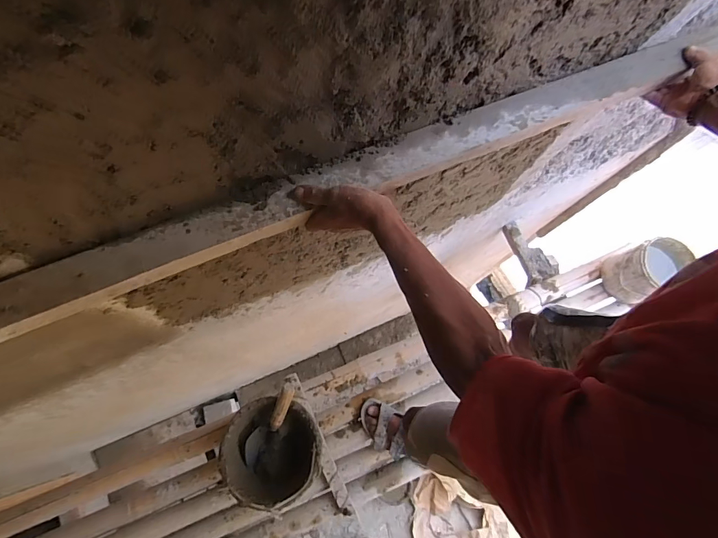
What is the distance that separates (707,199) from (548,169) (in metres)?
1.510

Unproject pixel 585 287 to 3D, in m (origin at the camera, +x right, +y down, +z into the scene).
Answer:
(0.811, 0.065, 1.406)

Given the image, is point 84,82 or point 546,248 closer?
point 84,82

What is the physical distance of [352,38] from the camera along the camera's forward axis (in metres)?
0.366

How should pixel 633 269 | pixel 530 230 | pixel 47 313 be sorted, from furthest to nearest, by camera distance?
pixel 530 230, pixel 633 269, pixel 47 313

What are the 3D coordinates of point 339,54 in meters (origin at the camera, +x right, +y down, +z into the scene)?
(-0.019, -0.204, 0.374)

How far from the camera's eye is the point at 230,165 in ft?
1.488

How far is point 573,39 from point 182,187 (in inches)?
21.07

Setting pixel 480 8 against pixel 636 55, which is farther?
pixel 636 55

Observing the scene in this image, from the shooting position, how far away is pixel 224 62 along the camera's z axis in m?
0.325

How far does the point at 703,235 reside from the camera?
2.083m

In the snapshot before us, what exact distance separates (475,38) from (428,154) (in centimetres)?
14.7

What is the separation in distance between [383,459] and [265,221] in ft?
3.083

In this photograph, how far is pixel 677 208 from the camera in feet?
6.848

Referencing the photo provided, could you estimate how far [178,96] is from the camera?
0.335 metres

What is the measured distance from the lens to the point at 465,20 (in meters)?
0.409

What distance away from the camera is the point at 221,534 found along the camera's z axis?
41.60 inches

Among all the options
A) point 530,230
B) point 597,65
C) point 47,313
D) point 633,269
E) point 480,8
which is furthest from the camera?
point 530,230

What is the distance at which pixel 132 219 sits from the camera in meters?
0.461

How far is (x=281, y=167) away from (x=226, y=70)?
174 millimetres

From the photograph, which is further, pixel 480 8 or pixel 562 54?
pixel 562 54

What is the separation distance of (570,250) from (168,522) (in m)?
2.350

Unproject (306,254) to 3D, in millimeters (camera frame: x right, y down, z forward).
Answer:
(-115, -32, 861)
